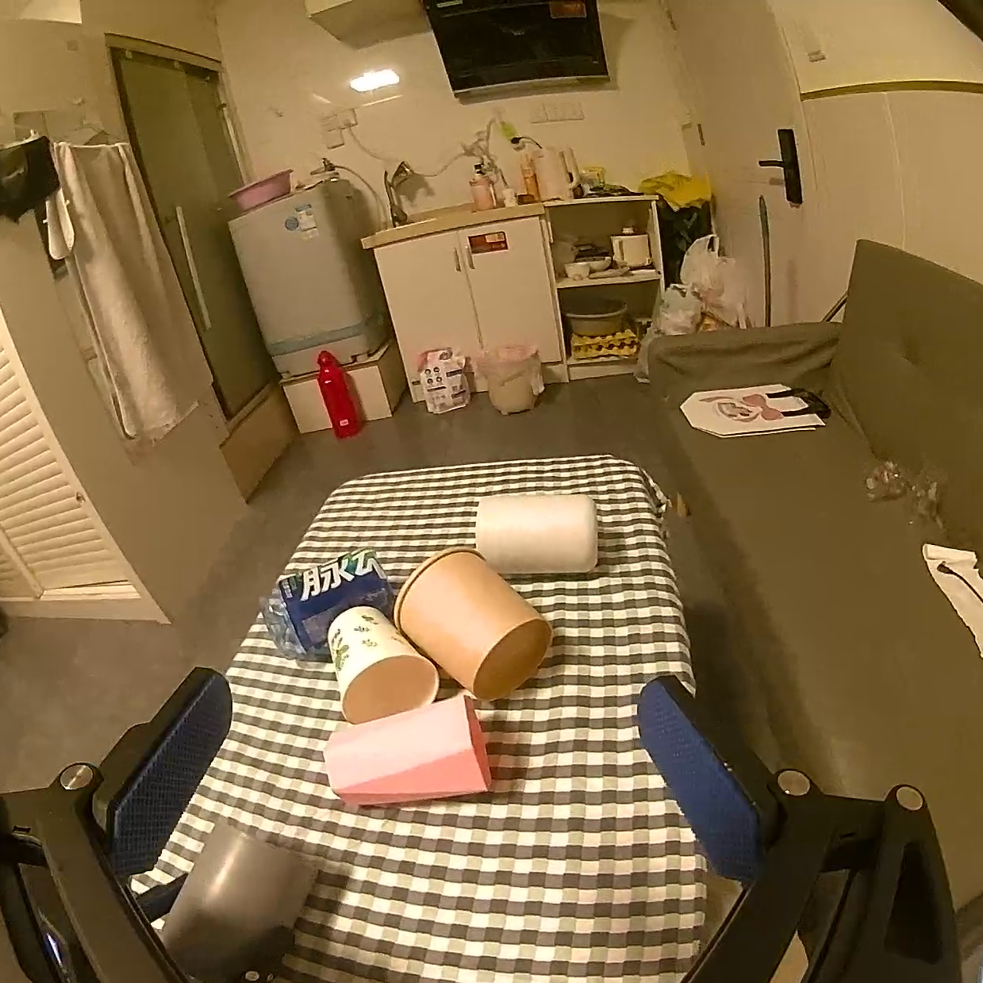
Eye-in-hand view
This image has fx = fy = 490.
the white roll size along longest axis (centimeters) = 10.3
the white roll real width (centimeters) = 7.0
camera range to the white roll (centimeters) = 40.4
